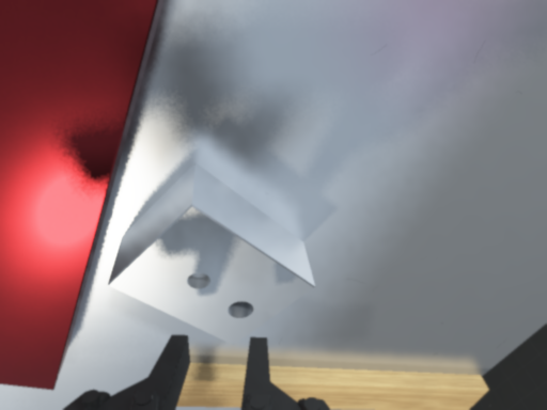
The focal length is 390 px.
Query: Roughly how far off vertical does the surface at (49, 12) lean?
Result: about 90 degrees
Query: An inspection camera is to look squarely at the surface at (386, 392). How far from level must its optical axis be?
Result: about 89 degrees
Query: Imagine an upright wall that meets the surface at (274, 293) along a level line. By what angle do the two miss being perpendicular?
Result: about 0 degrees
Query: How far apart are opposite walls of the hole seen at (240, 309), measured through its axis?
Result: about 1.0 cm
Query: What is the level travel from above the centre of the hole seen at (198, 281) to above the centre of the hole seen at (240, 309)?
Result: about 2.4 cm
